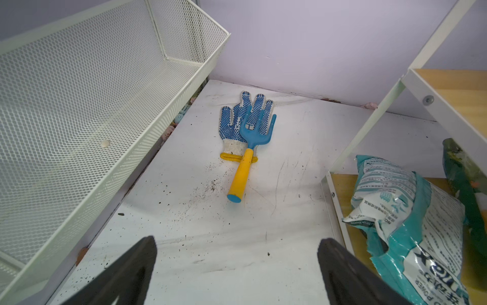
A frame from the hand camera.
Hey, is the teal-and-white bag at (411, 211) within 90 millimetres of your fingertips right now? Write 1 for yes and 0 for no. 0
How far ahead, along the approach direction, is the blue-dotted work glove at (232, 124) from the gripper fingers (millimetres)? No need to be exact. Don't use digits. three hundred twenty-four millimetres
Along the approach direction, how far is the yellow handle at (243, 169) past the fingertips (millimetres)? No need to be exact. Don't use digits. two hundred one millimetres
Looking at this frame, should the TCP go left to align with the blue-dotted work glove at (232, 124)? Write 1 for yes and 0 for no. 1
Estimate how far the yellow handle at (243, 169) sits to the left or right of the gripper tips. I need it in millimetres. No need to be exact. Don't use digits. six millimetres to the right
